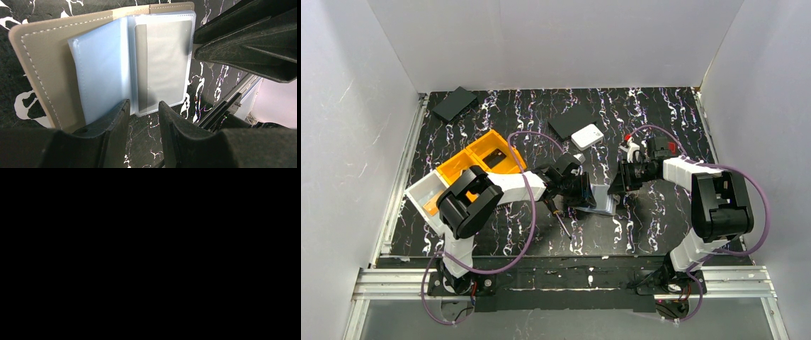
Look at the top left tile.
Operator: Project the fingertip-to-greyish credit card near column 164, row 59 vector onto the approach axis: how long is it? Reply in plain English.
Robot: 0.8 inches from the fingertips.
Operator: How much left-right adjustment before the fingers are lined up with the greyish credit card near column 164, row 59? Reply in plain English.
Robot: 0.8 inches to the right to line up with the greyish credit card near column 164, row 59.
